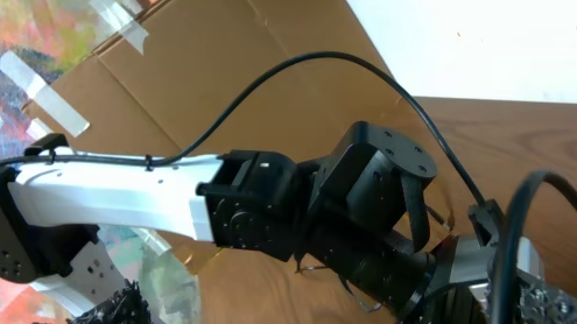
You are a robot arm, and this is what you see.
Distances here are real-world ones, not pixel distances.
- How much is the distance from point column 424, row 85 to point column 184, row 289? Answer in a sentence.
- The straight-line distance between point column 424, row 85 and point column 184, row 289 is 88cm.
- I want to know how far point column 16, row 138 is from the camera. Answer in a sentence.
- From where the picture was taken, point column 16, row 138 is about 91cm away.
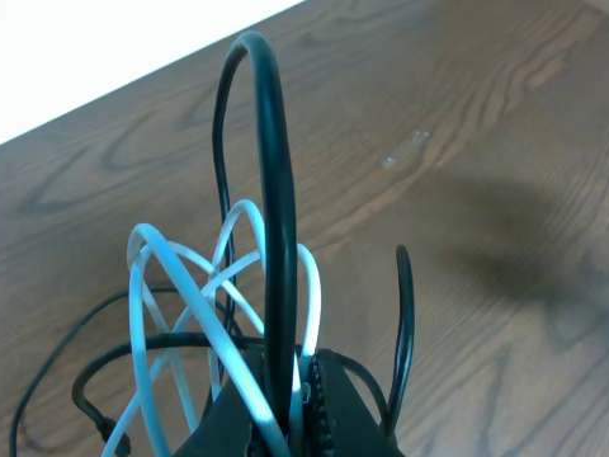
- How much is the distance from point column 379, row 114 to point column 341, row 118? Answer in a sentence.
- The straight-line distance between point column 379, row 114 and point column 341, row 118 is 5cm.
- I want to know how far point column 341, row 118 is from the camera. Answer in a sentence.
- From where the picture was taken, point column 341, row 118 is about 53cm away.
